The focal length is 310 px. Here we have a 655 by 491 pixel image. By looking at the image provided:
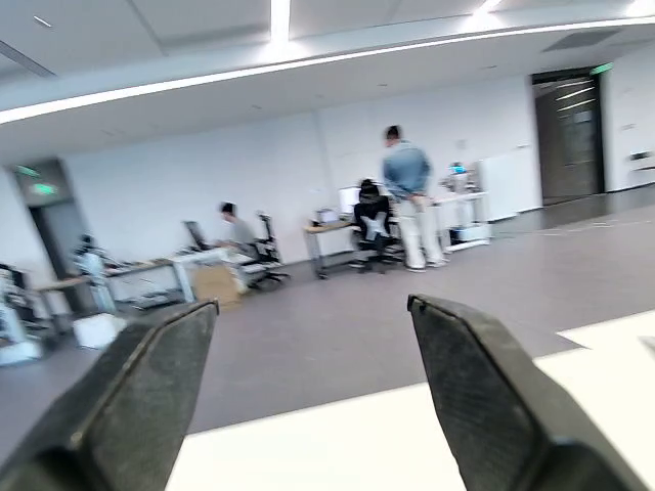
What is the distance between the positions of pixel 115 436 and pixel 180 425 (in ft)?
0.07

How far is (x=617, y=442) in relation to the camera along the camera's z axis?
268 millimetres

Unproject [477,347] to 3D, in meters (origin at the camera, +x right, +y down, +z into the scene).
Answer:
(0.033, 0.015, 0.065)

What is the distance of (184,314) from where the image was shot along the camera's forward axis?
0.08 m

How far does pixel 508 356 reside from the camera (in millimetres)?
62

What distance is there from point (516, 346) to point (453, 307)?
1.8cm

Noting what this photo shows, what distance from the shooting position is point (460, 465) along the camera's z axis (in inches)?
2.86

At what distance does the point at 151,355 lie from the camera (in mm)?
65

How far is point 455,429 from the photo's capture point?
2.88 inches

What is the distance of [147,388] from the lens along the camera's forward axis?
64mm

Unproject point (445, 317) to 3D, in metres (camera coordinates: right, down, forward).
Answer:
(0.031, 0.011, 0.078)

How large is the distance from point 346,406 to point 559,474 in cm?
36.0

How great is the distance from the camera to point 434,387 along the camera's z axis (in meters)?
0.09

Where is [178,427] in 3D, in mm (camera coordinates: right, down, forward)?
(-34, 37, 74)

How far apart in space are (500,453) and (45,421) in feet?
0.27

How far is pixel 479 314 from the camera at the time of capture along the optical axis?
0.08 metres
